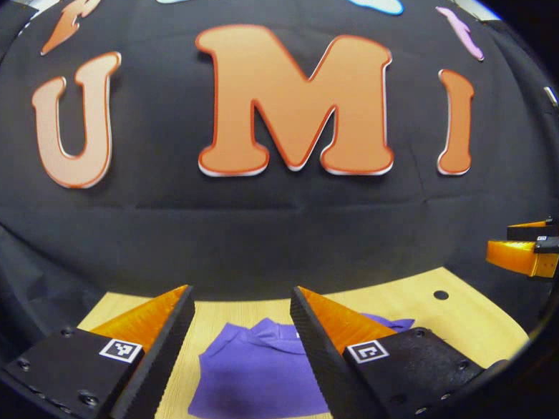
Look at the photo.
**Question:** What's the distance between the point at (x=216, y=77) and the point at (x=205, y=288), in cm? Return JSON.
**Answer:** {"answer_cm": 55.6}

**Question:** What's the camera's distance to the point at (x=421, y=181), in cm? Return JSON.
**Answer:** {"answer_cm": 45.1}

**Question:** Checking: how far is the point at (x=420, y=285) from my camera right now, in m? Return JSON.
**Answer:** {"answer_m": 0.574}

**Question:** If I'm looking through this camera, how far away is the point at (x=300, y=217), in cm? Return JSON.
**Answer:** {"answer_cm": 49.1}

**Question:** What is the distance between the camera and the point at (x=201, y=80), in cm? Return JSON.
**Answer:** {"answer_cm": 34.8}

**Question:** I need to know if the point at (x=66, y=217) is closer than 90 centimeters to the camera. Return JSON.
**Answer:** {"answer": true}

